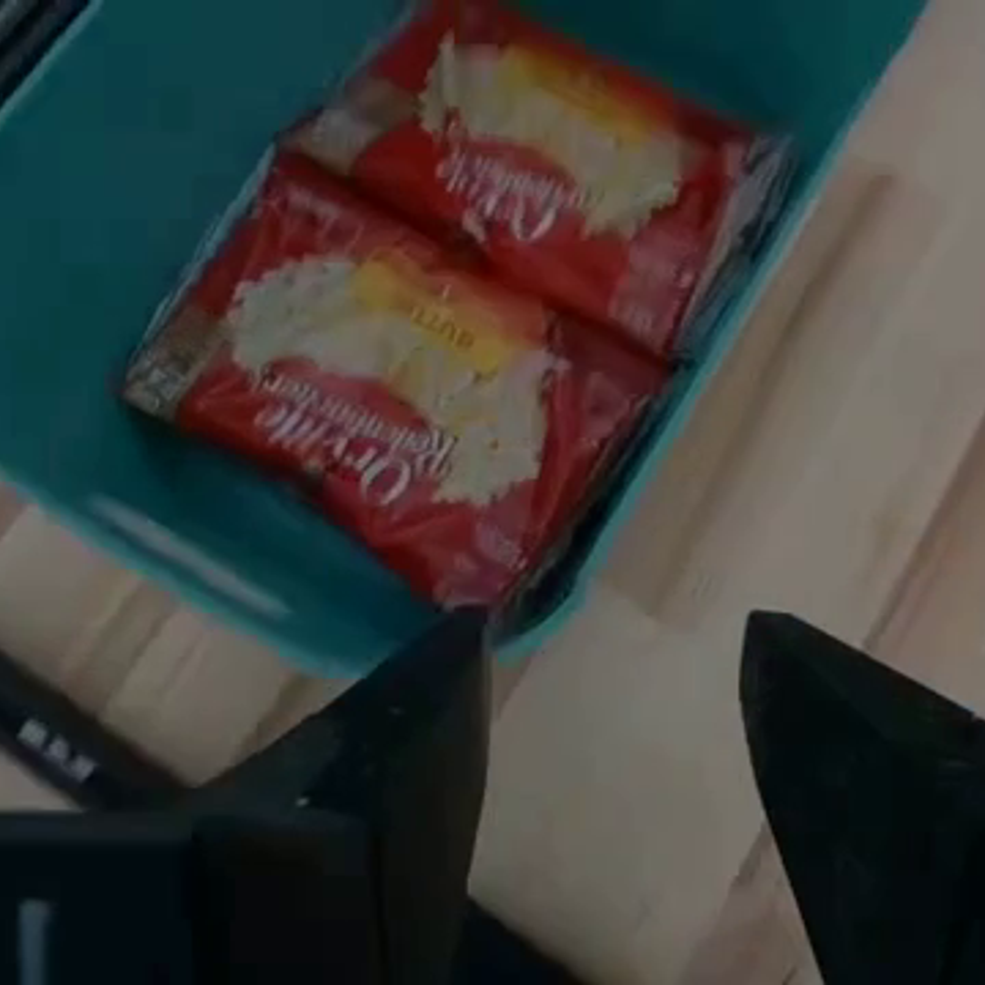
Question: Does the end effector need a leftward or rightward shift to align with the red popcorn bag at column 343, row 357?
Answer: left

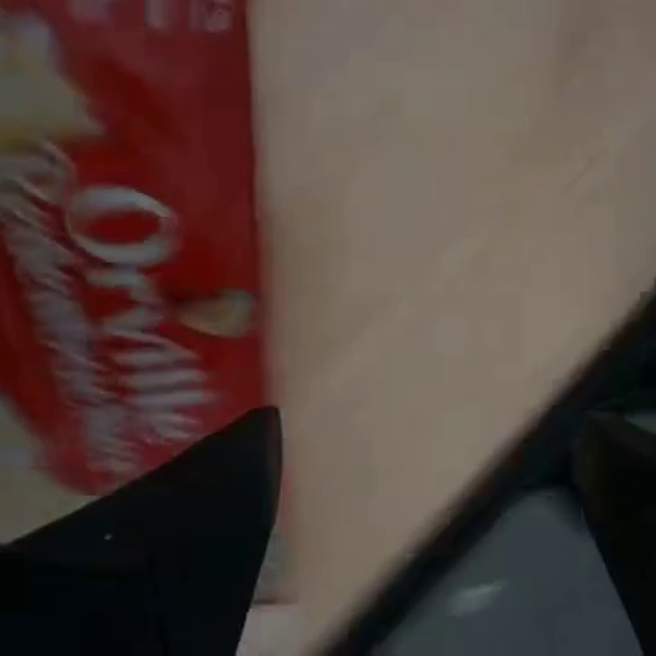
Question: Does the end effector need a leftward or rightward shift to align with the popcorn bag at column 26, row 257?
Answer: left

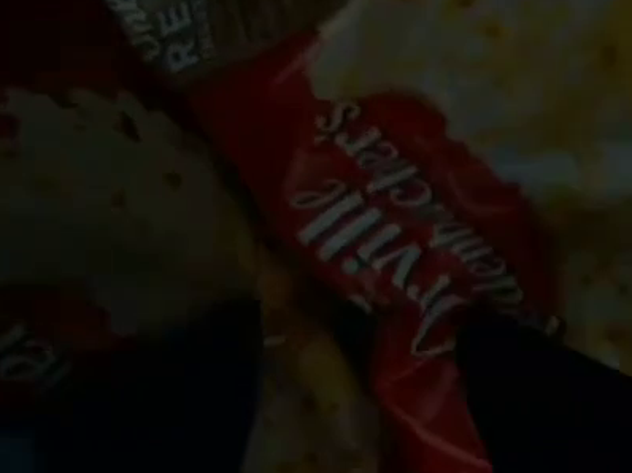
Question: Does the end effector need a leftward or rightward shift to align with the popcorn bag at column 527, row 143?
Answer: right

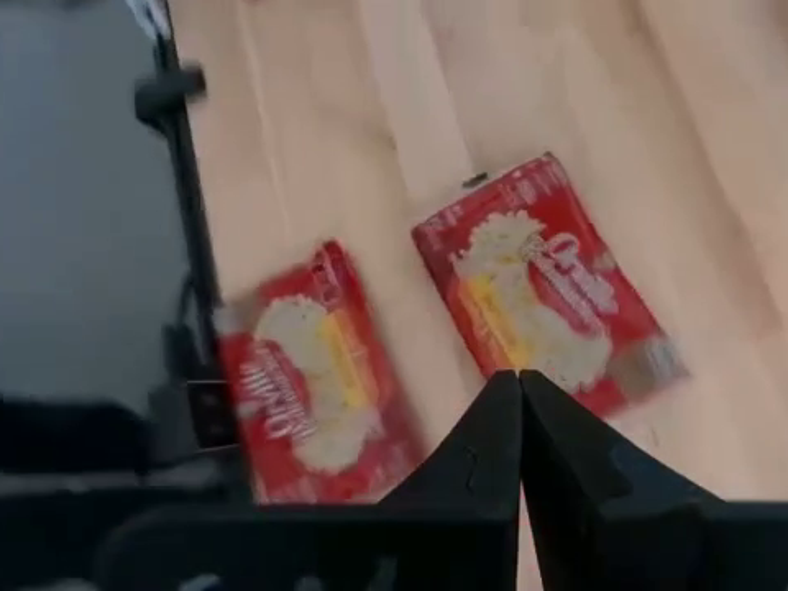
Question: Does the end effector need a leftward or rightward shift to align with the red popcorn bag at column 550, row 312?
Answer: right

